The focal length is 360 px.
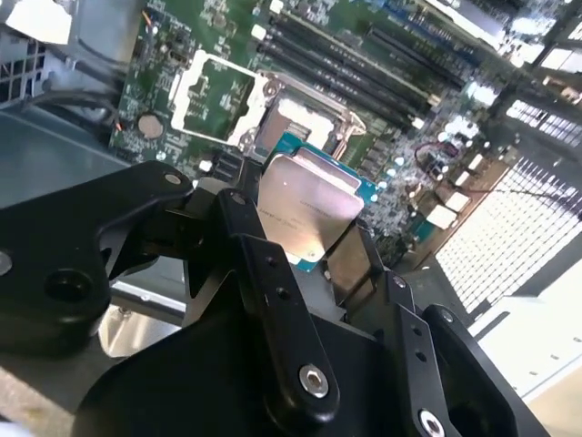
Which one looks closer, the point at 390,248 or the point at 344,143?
the point at 344,143

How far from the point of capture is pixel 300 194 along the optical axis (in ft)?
0.44

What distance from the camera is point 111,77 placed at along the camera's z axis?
0.996ft

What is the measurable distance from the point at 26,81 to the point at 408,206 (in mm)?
341

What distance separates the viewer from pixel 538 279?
0.23m

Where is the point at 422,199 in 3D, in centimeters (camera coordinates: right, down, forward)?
(12.6, -1.7, 34.2)

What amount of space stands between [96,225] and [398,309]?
3.03 inches

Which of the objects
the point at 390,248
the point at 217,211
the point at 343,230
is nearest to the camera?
the point at 217,211

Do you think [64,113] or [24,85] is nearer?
[24,85]

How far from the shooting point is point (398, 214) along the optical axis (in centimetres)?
35.5

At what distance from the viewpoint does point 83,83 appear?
1.005ft

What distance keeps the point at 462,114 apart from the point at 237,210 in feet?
0.89

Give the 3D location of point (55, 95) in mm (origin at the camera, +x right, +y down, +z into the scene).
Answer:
(-203, -106, 307)

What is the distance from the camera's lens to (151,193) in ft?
0.31

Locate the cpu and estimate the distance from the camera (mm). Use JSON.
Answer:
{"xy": [301, 214], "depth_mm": 139}

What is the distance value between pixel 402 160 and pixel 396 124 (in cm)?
3.3

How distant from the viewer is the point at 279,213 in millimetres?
140

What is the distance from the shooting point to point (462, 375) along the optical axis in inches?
3.80
